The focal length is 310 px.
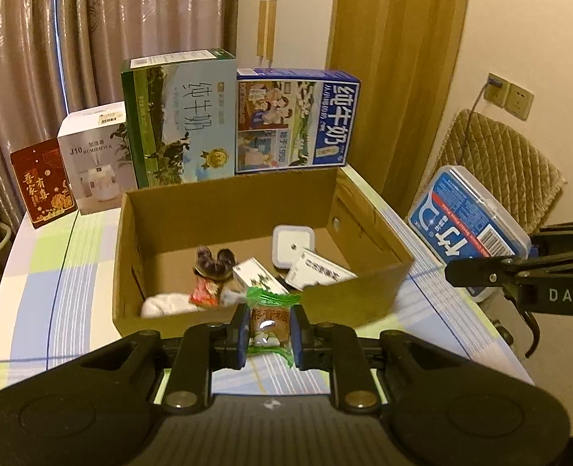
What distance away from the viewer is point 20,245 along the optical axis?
442 millimetres

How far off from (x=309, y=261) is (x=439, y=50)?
2.735 feet

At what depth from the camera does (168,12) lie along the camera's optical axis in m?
1.024

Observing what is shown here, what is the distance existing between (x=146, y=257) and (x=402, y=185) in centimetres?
94.4

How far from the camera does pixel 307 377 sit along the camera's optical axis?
35.7cm

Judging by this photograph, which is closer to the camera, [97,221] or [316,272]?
[316,272]

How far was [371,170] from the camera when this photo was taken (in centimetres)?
97.0

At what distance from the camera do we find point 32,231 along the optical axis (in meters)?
0.474

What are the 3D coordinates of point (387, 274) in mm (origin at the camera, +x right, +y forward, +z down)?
(116, 337, 47)

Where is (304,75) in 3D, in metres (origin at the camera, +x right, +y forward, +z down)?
(0.041, 0.583, -0.330)

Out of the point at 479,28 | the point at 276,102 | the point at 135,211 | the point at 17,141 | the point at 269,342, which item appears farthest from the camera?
the point at 17,141

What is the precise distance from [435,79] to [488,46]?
233 mm

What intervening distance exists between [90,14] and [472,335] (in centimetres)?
165.2

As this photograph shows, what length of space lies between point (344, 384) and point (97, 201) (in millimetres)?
613

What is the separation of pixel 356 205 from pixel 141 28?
1.249 metres

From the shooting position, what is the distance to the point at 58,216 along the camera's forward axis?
508 millimetres

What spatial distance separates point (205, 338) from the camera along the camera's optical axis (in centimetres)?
9.0

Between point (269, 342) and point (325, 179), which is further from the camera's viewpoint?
point (325, 179)

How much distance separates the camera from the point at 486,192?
0.176m

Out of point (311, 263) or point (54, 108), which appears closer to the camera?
point (311, 263)

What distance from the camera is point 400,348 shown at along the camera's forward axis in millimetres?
83

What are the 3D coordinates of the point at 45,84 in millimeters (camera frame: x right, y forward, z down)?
(-1085, 947, -685)

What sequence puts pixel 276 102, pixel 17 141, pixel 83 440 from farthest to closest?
pixel 17 141 > pixel 276 102 > pixel 83 440
